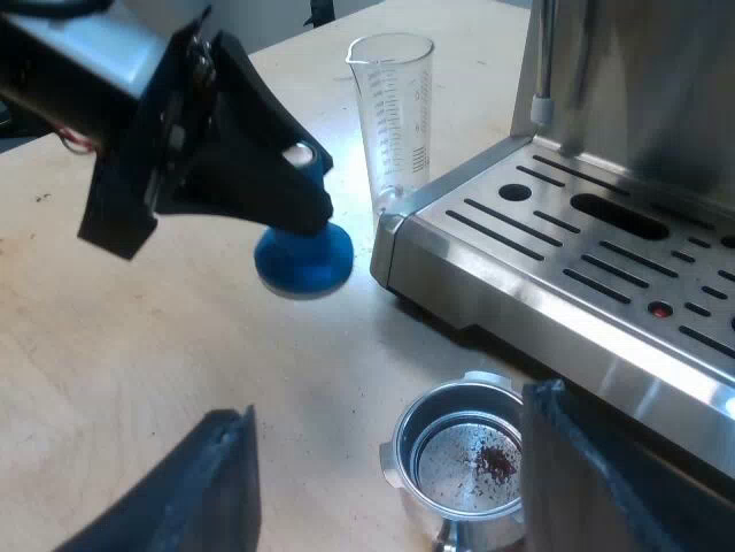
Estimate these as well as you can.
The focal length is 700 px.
Does the camera see the tamper at (302,259) at a greater distance than the spot at pixel (381,345)? True or false? Answer: False.
Need depth of the steam wand at (540,70) from the camera. Answer: 40.8cm.
Tell me the distance between the camera and the spot at pixel (219,100). Answer: 26.9cm.
Going by depth from the camera, is the slotted steel drip tray at (575,265) the nearer one relative to the metal holder at (466,459)? True or false? Answer: False.
Quick one: the spot at pixel (232,153) or the spot at pixel (172,405), which is farther out from the camera? Answer: The spot at pixel (172,405).
How far away does the spot at pixel (678,460) sit from the point where this was shot? Answer: 32.3cm.
